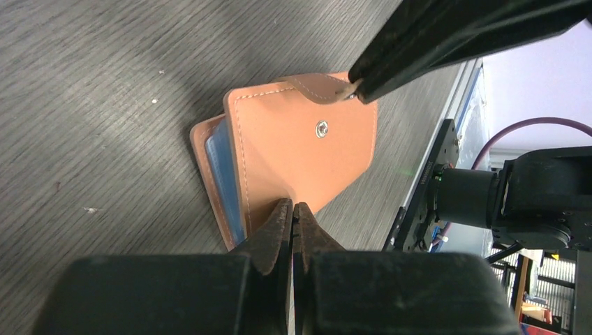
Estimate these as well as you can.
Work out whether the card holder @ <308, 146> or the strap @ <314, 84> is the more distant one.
The card holder is further away.
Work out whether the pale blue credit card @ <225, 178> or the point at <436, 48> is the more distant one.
The pale blue credit card @ <225, 178> is further away.
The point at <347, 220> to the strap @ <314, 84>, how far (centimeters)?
They're about 13.1 cm apart.
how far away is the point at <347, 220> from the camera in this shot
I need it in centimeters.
Around 23.1 cm.
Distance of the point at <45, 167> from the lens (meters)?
Roughly 0.092 m.
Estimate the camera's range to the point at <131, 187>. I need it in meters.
Maybe 0.112 m.
